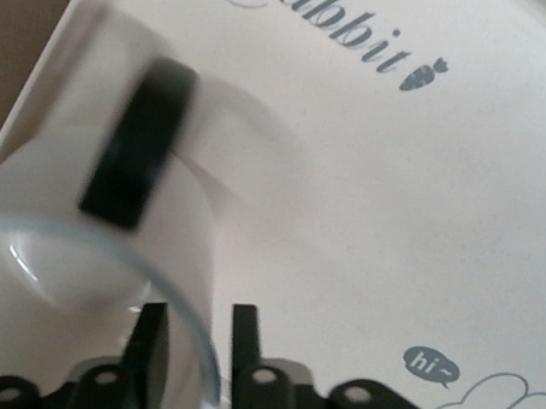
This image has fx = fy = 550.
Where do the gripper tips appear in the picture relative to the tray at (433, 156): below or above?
Below

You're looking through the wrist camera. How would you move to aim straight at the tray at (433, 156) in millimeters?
83 mm right, 56 mm up

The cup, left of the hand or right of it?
Left

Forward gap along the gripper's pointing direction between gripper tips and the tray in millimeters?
40 mm

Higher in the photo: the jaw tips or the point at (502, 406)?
The jaw tips

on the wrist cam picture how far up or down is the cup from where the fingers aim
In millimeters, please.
4 mm up

